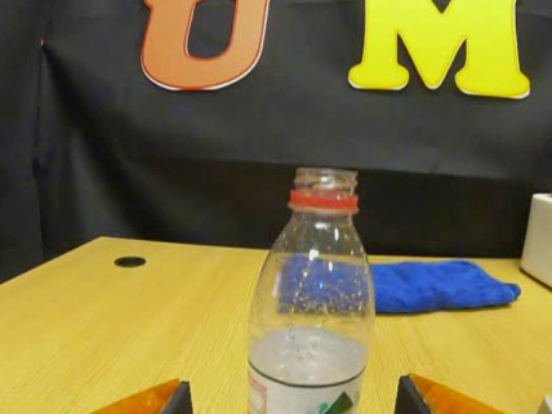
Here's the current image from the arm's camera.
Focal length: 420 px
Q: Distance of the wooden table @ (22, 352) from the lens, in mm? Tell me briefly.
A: Measured from the camera, the wooden table @ (22, 352) is 327 millimetres away.
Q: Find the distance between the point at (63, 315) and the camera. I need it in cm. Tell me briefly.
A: Along the camera's viewing axis, the point at (63, 315) is 42.4 centimetres out.
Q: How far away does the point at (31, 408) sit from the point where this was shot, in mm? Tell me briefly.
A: The range from the camera to the point at (31, 408) is 248 millimetres.
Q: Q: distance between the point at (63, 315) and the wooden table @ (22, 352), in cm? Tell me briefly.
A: The 3D distance between the point at (63, 315) and the wooden table @ (22, 352) comes to 9.9 centimetres.
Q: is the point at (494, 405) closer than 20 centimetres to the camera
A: no
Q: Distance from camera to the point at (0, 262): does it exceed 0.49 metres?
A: yes
